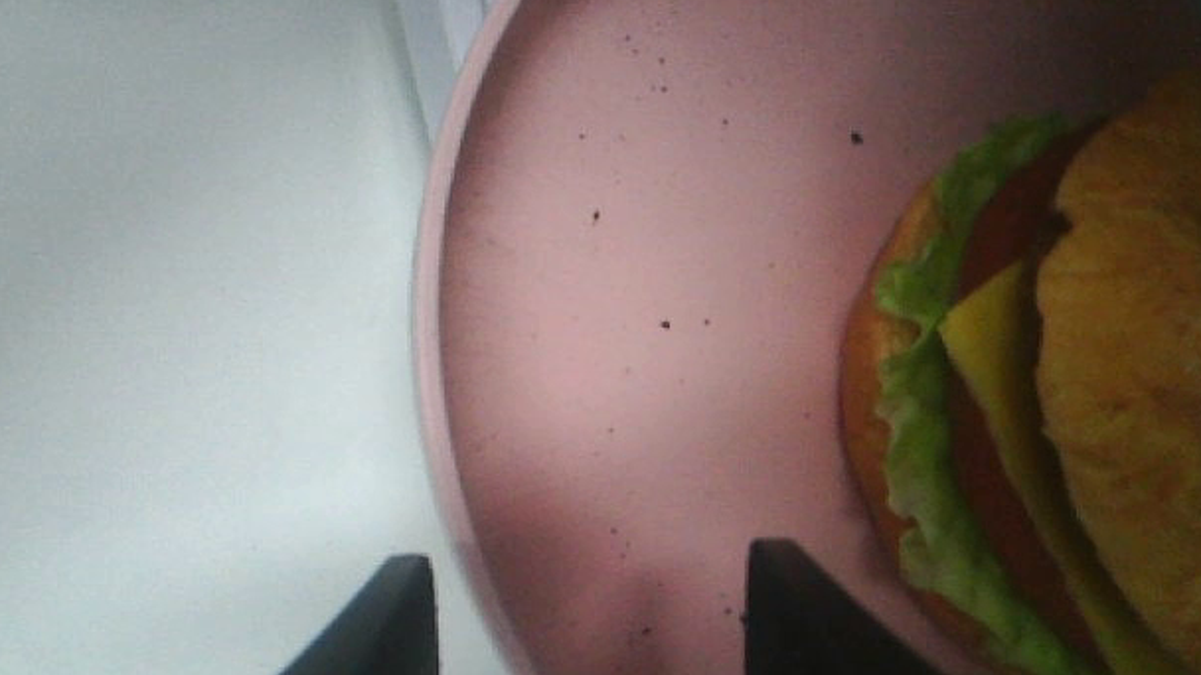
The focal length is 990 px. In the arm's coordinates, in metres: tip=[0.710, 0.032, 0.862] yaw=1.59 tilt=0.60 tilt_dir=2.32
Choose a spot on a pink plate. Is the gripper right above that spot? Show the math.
Pink plate: pixel (639, 218)
Where the gripper would land: (347, 516)
Error right in the picture ~ 0.040 m
Error up in the picture ~ 0.059 m
Picture right, in the arm's axes = (cos(yaw), sin(yaw)) = (cos(1.59), sin(1.59)) = (-0.019, 1.000)
Picture up, in the arm's axes = (-sin(yaw), cos(yaw)) = (-1.000, -0.019)
Move = error right * picture right + error up * picture up = 0.040 * (-0.019, 1.000) + 0.059 * (-1.000, -0.019) = (-0.060, 0.039) m
New position = tip + move = (0.710, 0.032) + (-0.060, 0.039) = (0.650, 0.071) m
Distance to move = sqrt((-0.060)**2 + 0.039**2) = 0.072 m
Lined up (within 0.02 m)? 0.072 >= 0.02, so no
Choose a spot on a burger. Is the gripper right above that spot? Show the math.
Burger: pixel (1024, 397)
Where the gripper would land: (347, 516)
Error right in the picture ~ 0.091 m
Error up in the picture ~ 0.026 m
Picture right, in the arm's axes = (cos(yaw), sin(yaw)) = (cos(1.59), sin(1.59)) = (-0.019, 1.000)
Picture up, in the arm's axes = (-sin(yaw), cos(yaw)) = (-1.000, -0.019)
Move = error right * picture right + error up * picture up = 0.091 * (-0.019, 1.000) + 0.026 * (-1.000, -0.019) = (-0.028, 0.091) m
New position = tip + move = (0.710, 0.032) + (-0.028, 0.091) = (0.682, 0.123) m
Distance to move = sqrt((-0.028)**2 + 0.091**2) = 0.095 m
Lined up (within 0.02 m)? 0.095 >= 0.02, so no
